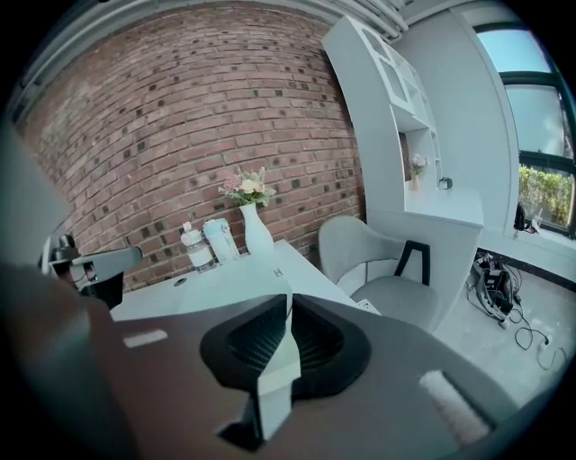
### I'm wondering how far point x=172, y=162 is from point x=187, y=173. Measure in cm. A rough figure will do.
8 centimetres

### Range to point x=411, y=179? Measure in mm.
894 millimetres

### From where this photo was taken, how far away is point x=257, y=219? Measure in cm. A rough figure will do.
48 centimetres

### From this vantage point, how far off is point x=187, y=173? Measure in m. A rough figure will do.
0.44 metres

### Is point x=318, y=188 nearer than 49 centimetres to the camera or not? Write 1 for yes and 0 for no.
0

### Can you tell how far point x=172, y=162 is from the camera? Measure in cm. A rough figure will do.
41 centimetres

